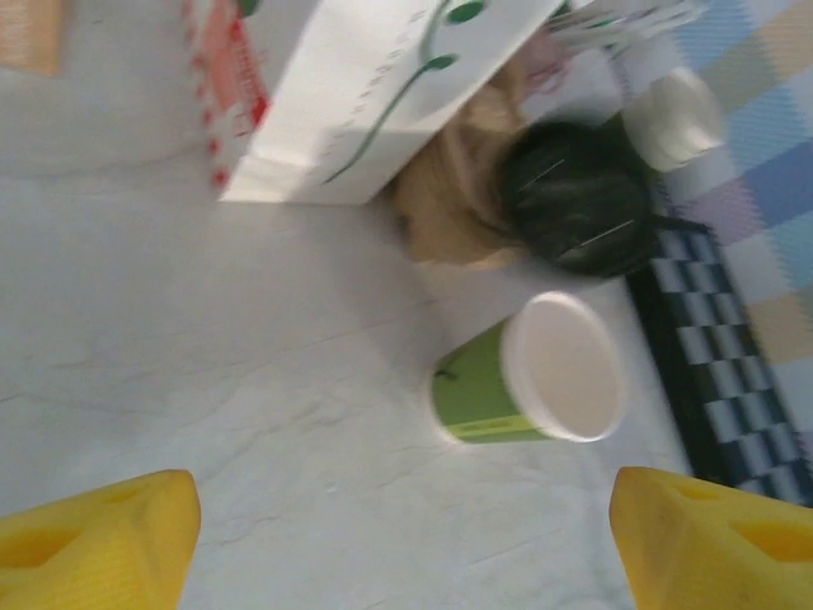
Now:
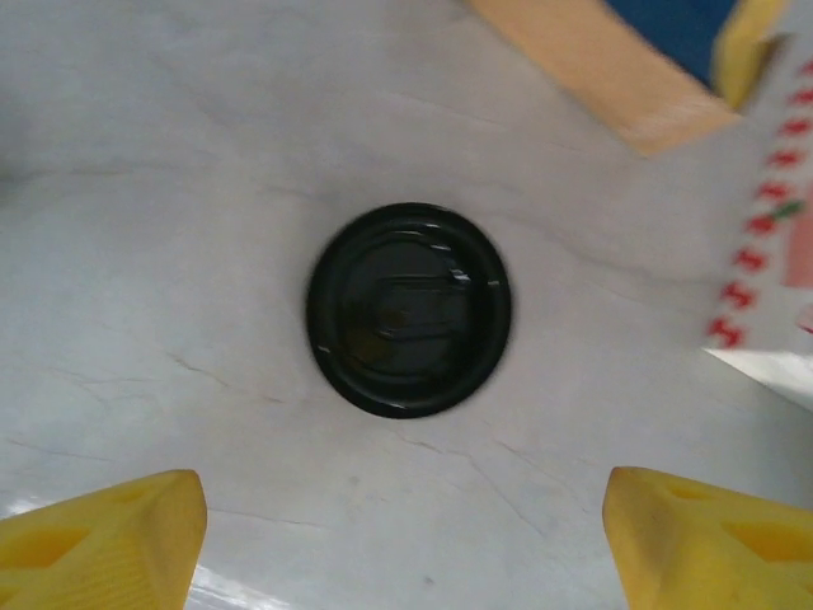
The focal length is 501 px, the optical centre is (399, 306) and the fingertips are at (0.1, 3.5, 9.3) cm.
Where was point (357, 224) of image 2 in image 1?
out of view
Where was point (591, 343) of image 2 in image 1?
[101, 241]
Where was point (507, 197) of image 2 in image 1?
out of view
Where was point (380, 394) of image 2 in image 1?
out of view
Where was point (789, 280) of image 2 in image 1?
[222, 108]
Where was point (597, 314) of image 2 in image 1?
[91, 216]
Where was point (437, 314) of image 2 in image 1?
out of view
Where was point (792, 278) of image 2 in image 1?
[222, 106]
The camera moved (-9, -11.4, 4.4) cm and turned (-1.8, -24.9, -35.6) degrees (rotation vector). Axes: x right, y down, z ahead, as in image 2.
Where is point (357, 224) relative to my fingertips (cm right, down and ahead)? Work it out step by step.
Match in image 1: out of view, so can't triangulate
Depth ≈ 19.9 cm
Right of the camera = (x - centre x) × depth / focal length = (357 - 399) × 19.9 / 501 = -1.7 cm
Down from the camera = (y - centre y) × depth / focal length = (224 - 306) × 19.9 / 501 = -3.3 cm
Offset = (right, down, depth) - fingertips = (-1.7, -3.3, 19.9) - (0.1, 3.5, 9.3) = (-1.8, -6.8, 10.6) cm
Would closing now pinch that exact spot? no
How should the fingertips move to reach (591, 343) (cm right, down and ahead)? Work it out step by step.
Match in image 1: (101, 241)
Lens distortion: small
Corrected for the turn = (101, 241) rotated by (1.8, 24.9, 35.6) degrees = (419, 152)
Parallax in y = 152 - 343 = -191 px
Pixels from centre = 152 - 306 = -154 px
Depth = (focal length × move down - pixels from centre × move ahead) / parallax = (501 × (-11.4) - (-154) × 4.4) / (-191) = (-5711.4 - (-677.6)) / (-191) = -5033.8 / (-191) = 26.4 cm
Right of the camera = (x - centre x) × depth / focal length = (591 - 399) × 26.4 / 501 = 10.1 cm
Down from the camera = (y - centre y) × depth / focal length = (343 - 306) × 26.4 / 501 = 1.9 cm
Offset = (right, down, depth) - fingertips = (10.1, 1.9, 26.4) - (0.1, 3.5, 9.3) = (10.0, -1.6, 17.1) cm
Would closing now pinch that exact spot? no
